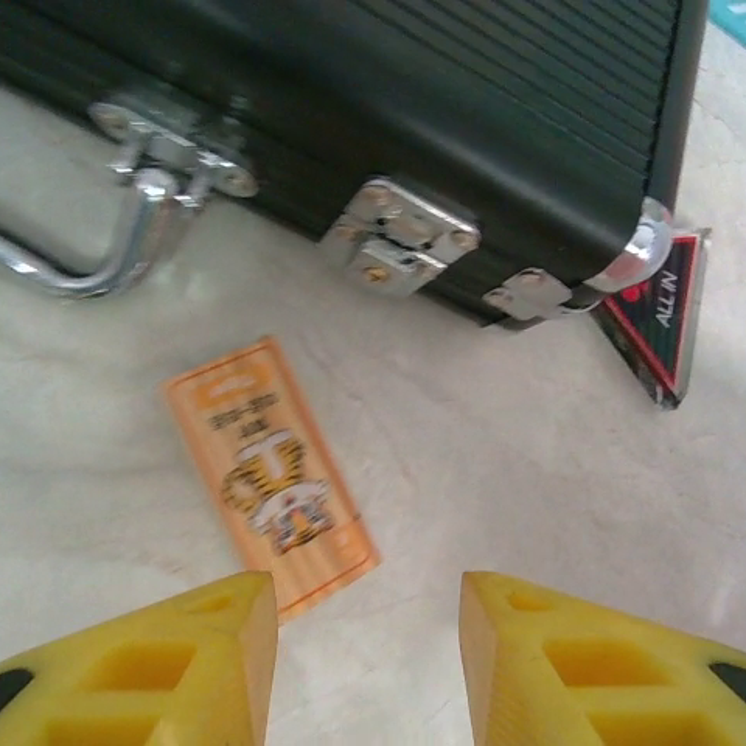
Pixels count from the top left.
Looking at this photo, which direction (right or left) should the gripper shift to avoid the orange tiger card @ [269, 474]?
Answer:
Right.
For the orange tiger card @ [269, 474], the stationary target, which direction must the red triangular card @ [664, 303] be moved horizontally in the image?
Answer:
Left.
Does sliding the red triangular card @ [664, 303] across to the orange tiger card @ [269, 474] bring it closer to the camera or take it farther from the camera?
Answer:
Closer.
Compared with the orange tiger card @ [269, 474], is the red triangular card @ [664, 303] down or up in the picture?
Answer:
Up.
